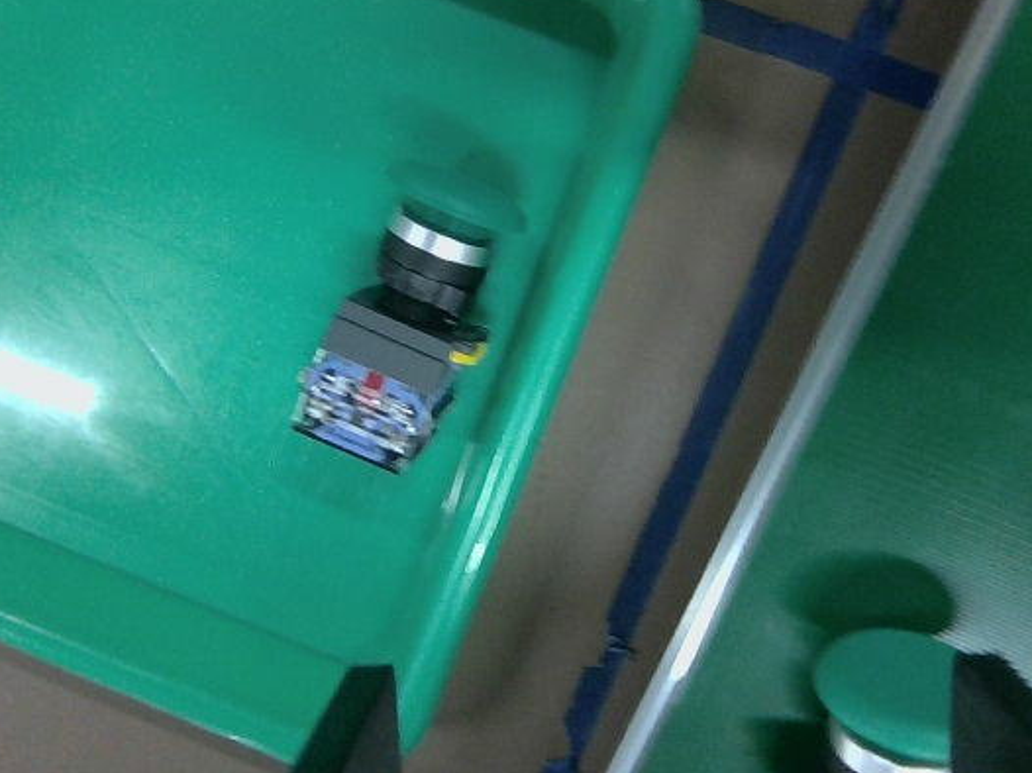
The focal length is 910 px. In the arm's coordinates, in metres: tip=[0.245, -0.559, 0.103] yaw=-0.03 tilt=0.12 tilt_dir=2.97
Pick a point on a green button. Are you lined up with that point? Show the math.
Green button: pixel (881, 679)
Spot straight below the gripper: (686, 513)
Gap right in the image ≈ 0.044 m
Gap up in the image ≈ -0.018 m
Image right, in the arm's axes = (cos(yaw), sin(yaw)) = (cos(-0.03), sin(-0.03)) = (1.000, -0.030)
Image up, in the arm's axes = (-sin(yaw), cos(yaw)) = (0.030, 1.000)
Move = gap right * image right + gap up * image up = 0.044 * (1.000, -0.030) + (-0.018) * (0.030, 1.000) = (0.043, -0.019) m
New position = tip + move = (0.245, -0.559) + (0.043, -0.019) = (0.288, -0.578) m
Distance to move = sqrt(0.043^2 + (-0.019)^2) = 0.047 m
Lined up (within 0.02 m)? 0.047 >= 0.02, so no
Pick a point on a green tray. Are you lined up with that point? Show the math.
Green tray: pixel (210, 65)
Spot straight below the gripper: (686, 513)
Gap right in the image ≈ -0.134 m
Gap up in the image ≈ 0.132 m
Image right, in the arm's axes = (cos(yaw), sin(yaw)) = (cos(-0.03), sin(-0.03)) = (1.000, -0.030)
Image up, in the arm's axes = (-sin(yaw), cos(yaw)) = (0.030, 1.000)
Move = gap right * image right + gap up * image up = -0.134 * (1.000, -0.030) + 0.132 * (0.030, 1.000) = (-0.130, 0.136) m
New position = tip + move = (0.245, -0.559) + (-0.130, 0.136) = (0.115, -0.423) m
Distance to move = sqrt((-0.130)^2 + 0.136^2) = 0.188 m
Lined up (within 0.02 m)? 0.188 >= 0.02, so no
